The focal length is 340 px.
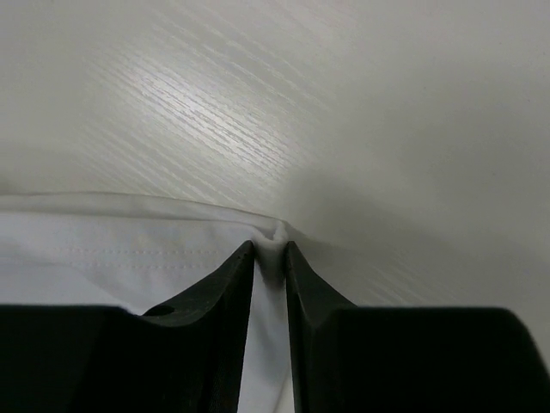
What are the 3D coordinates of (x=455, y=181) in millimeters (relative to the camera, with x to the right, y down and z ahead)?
(70, -9, 136)

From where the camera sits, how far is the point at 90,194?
0.523ft

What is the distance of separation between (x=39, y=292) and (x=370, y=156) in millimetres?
176

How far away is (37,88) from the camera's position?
0.510ft

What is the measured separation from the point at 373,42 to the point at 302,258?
0.09m

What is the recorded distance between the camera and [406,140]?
0.14 meters

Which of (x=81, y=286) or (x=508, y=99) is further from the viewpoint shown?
(x=81, y=286)

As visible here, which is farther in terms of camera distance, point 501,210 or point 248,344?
point 248,344

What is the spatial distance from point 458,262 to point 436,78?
76 millimetres

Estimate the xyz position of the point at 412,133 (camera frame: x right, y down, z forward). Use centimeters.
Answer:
(5.3, -2.8, 13.6)

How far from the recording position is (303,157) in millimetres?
144

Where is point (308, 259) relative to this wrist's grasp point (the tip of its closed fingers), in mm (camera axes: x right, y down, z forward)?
(15, 0, -31)

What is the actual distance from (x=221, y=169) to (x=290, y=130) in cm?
3.5

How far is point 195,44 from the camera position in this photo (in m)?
0.14

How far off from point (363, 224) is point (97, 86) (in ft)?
0.44

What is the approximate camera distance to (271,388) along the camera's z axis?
0.16 metres

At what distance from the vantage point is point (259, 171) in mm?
147

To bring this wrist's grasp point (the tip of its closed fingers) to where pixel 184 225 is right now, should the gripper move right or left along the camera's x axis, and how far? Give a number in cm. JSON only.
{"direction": "left", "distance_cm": 3.9}

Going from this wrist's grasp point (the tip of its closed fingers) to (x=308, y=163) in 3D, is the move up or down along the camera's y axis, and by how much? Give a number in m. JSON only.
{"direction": "up", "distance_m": 0.036}

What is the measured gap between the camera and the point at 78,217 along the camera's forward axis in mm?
156

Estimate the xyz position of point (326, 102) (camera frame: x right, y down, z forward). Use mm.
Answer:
(18, -42, 138)

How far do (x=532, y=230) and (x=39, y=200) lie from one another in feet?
0.72

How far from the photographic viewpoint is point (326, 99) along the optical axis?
0.14 m

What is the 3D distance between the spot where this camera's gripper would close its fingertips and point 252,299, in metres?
0.03

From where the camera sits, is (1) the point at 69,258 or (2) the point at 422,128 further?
(1) the point at 69,258
